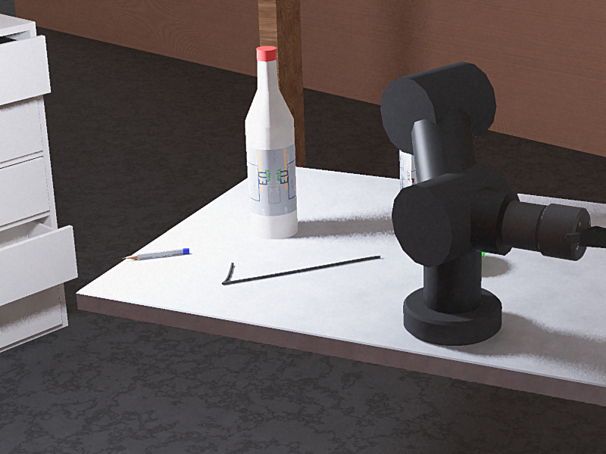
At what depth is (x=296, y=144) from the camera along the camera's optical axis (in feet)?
11.316

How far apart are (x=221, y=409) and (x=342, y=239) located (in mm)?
897

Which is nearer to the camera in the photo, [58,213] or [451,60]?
[58,213]

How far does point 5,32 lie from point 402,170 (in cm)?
126.1

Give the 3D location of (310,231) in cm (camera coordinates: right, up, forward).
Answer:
(1.2, -0.7, 210.3)

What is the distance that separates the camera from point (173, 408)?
285.5 centimetres

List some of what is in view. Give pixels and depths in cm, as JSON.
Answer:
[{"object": "bottle", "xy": [270, 156], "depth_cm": 202.4}]

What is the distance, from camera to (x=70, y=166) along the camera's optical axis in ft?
14.594

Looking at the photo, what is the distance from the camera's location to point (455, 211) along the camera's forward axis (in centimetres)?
149.6

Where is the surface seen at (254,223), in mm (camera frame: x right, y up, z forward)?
(-77, 5, 2080)

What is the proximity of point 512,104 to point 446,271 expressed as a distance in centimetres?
297.1

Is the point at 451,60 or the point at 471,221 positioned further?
the point at 451,60

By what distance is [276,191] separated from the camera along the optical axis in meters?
2.046

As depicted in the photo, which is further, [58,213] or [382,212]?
[58,213]

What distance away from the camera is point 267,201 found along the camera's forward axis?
6.732 ft

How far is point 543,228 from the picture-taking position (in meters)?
1.472

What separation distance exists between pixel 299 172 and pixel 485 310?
2.399ft

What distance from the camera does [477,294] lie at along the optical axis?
1.721 meters
